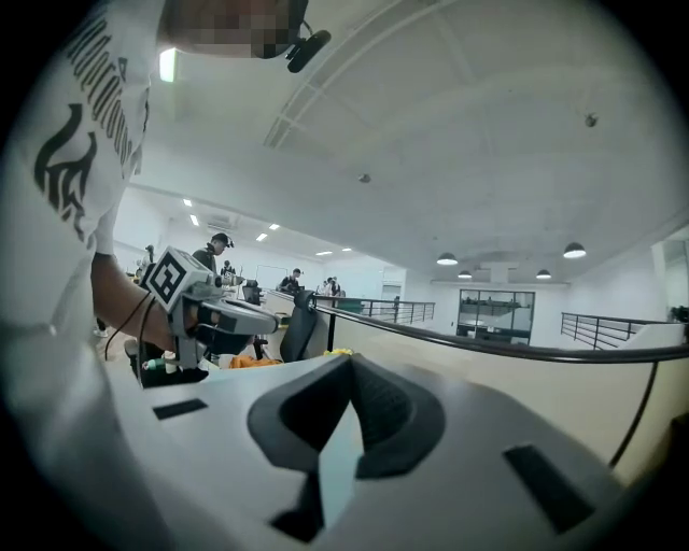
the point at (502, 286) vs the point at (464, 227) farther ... The point at (502, 286)
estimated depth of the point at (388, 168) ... 2.76 m
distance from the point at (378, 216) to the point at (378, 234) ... 0.44 m
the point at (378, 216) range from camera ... 3.97 m
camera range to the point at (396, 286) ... 5.67 m
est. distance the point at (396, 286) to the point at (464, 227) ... 2.95 m
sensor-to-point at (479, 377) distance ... 0.49 m
